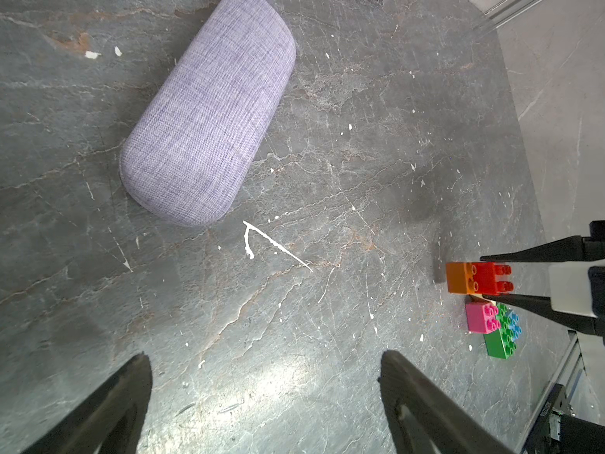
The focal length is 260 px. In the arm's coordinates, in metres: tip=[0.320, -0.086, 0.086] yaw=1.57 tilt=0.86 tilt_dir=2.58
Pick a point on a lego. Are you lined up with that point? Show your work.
Lego: at (483, 311)
Spot straight below the gripper: (203, 339)
Gap right in the picture ≈ 0.347 m
Gap up in the picture ≈ -0.001 m
Picture right, in the arm's axes = (cos(yaw), sin(yaw)) = (cos(1.57), sin(1.57)) = (0.001, 1.000)
Picture up, in the arm's axes = (-sin(yaw), cos(yaw)) = (-1.000, 0.001)
Move = gap right × picture right + gap up × picture up = 0.347 × (0.001, 1.000) + (-0.001) × (-1.000, 0.001) = (0.001, 0.347) m
Goal = tip + move = (0.320, -0.086) + (0.001, 0.347) = (0.321, 0.261) m
Length of the move = √(0.001² + 0.347²) = 0.347 m
Lined up (within 0.02 m)? 0.347 ≥ 0.02, so no
